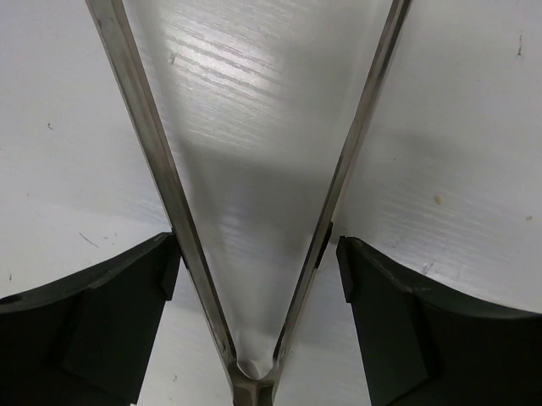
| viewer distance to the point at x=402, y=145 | 5.4 in |
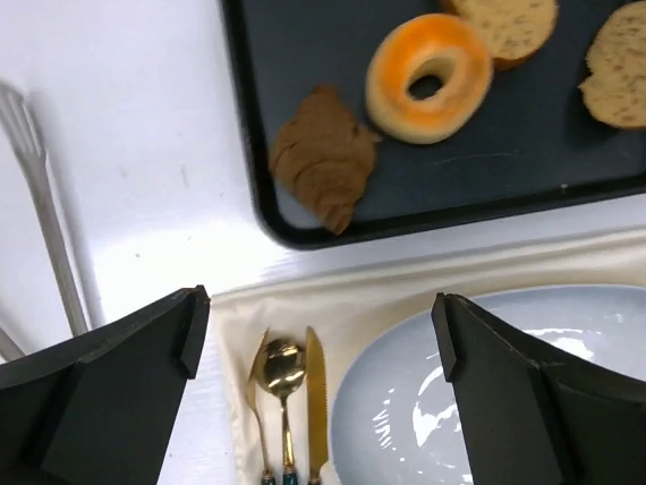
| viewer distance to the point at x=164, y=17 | 13.6 in |
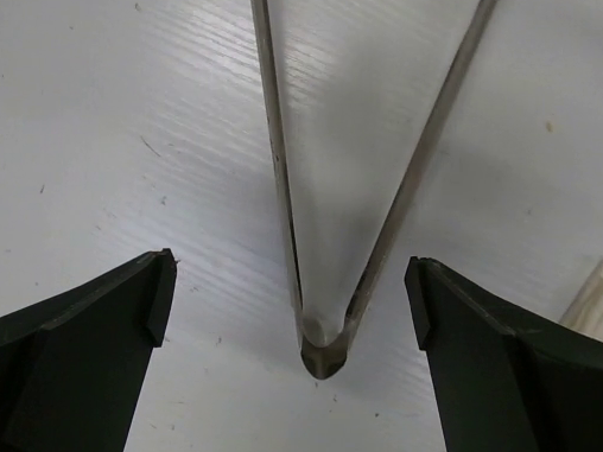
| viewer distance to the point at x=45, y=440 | 3.4 in |
